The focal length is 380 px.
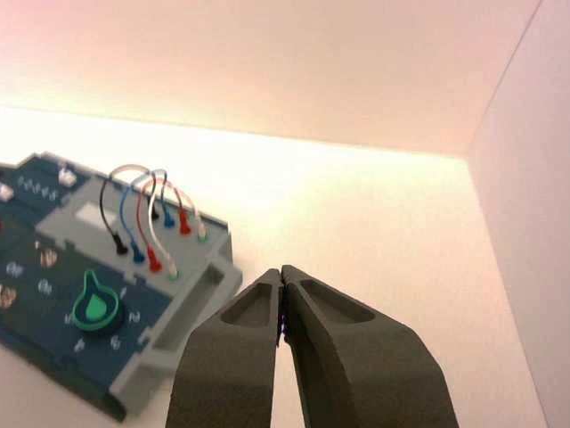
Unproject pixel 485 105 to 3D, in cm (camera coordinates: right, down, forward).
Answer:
(31.4, -17.0, 61.2)

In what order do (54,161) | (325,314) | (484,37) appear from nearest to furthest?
(325,314) → (54,161) → (484,37)

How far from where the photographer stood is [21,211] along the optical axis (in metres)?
0.43

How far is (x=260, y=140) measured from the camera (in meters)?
0.68

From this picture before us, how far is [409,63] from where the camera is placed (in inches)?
22.69

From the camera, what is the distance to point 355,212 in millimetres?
580

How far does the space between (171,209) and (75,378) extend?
0.668 ft

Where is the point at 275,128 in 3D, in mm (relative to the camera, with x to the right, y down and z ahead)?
(-18, -154, 683)

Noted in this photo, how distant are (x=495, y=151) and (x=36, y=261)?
0.62 meters

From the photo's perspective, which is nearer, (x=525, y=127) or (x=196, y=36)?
(x=525, y=127)

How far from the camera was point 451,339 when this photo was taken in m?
0.46

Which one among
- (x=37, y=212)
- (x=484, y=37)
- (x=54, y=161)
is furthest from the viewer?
(x=484, y=37)

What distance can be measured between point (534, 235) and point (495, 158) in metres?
0.15

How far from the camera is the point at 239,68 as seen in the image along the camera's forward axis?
609 millimetres

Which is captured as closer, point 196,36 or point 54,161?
point 54,161

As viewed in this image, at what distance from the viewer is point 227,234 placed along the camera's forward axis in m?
0.43

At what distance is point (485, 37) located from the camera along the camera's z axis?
1.774ft

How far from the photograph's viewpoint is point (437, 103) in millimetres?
617

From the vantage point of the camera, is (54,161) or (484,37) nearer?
(54,161)

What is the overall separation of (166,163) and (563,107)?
54.3 centimetres

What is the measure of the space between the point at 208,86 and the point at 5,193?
348mm

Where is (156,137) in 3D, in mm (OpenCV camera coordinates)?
(-234, -138, 671)

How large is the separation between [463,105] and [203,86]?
424 millimetres
